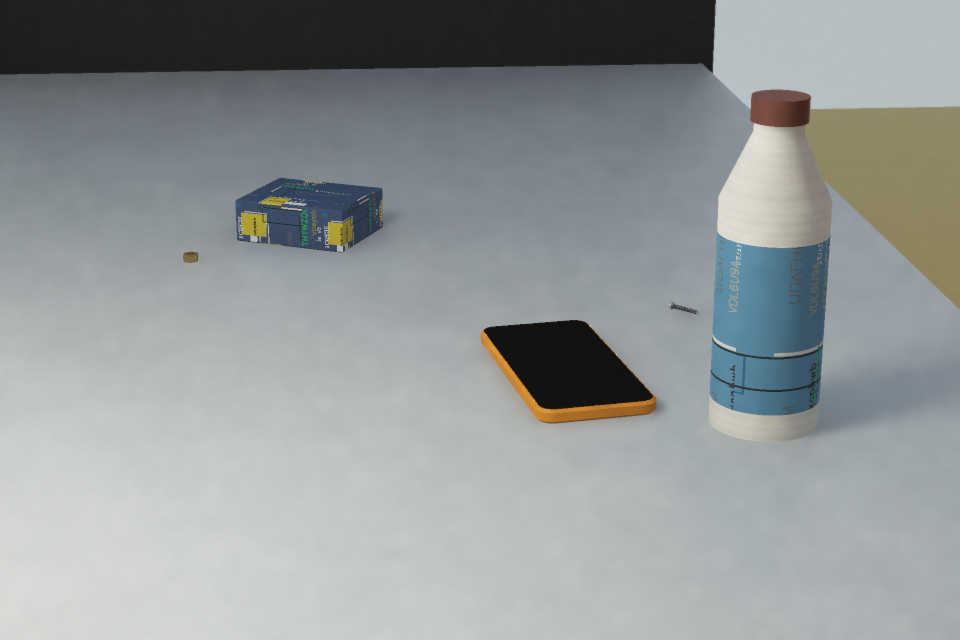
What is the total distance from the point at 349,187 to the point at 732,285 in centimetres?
46.0

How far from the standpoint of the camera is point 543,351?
1037 millimetres

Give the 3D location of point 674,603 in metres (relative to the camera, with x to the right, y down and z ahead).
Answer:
(0.084, 0.122, 0.762)

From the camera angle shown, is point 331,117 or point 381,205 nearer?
point 381,205

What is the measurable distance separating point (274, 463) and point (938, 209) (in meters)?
3.961

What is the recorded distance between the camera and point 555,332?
1069 millimetres

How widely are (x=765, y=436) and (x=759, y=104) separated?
175mm

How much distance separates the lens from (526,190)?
4.647 ft

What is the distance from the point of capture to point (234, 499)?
86.2cm

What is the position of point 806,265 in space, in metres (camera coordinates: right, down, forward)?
(0.167, -0.028, 0.901)

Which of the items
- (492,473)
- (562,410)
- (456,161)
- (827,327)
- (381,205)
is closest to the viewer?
(492,473)

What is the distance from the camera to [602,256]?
4.086 ft

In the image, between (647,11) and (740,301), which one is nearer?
(740,301)

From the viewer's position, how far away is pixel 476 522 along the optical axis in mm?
838

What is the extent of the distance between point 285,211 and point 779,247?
1.538 ft

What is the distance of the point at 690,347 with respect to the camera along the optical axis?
1.068 m

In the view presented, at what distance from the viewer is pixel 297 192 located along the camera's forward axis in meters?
1.291
